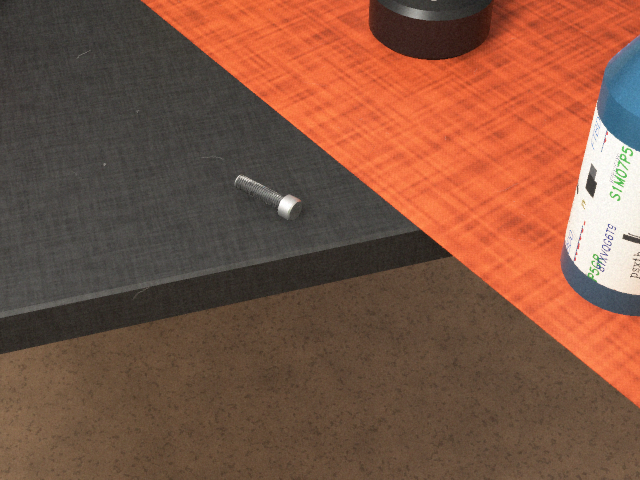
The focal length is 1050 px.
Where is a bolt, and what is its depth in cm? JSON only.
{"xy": [270, 197], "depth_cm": 54.7}
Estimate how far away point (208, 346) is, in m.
1.48
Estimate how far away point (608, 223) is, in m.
0.47
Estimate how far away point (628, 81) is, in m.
0.43
